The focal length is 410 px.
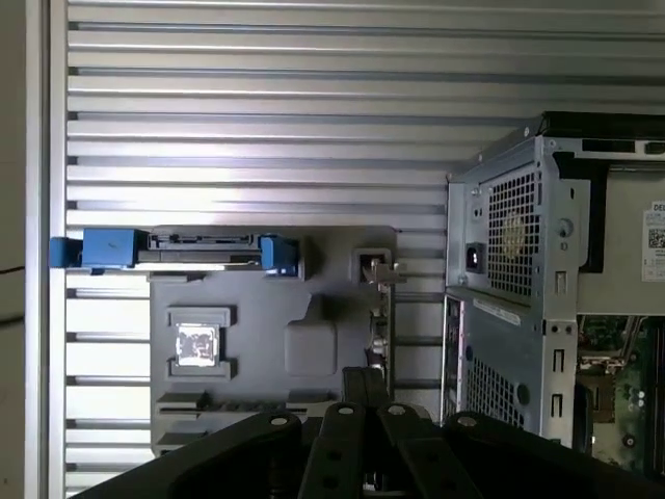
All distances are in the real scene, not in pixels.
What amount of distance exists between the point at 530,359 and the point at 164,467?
0.184 metres

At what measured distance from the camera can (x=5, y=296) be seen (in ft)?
3.748

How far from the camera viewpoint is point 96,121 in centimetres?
36.4

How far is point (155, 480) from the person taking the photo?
0.080m

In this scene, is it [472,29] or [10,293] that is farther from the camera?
[10,293]

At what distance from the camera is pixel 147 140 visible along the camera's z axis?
364mm

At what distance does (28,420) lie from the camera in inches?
14.36

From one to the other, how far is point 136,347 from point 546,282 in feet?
1.093

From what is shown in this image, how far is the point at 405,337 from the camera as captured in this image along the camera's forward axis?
367 millimetres

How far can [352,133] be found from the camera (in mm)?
363

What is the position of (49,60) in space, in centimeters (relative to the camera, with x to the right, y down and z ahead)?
(-25.7, -17.5, 36.7)

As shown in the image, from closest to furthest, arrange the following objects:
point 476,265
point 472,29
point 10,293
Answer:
point 476,265, point 472,29, point 10,293

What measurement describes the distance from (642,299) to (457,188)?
0.172 meters

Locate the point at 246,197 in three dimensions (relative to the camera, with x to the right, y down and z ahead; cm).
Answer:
(-7.6, -5.0, 36.5)

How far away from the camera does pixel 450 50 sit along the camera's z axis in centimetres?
36.1

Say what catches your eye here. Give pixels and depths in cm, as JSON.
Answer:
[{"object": "hard drive", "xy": [198, 251], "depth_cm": 21.3}]

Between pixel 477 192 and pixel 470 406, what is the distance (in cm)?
16.1

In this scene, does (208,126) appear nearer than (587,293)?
No
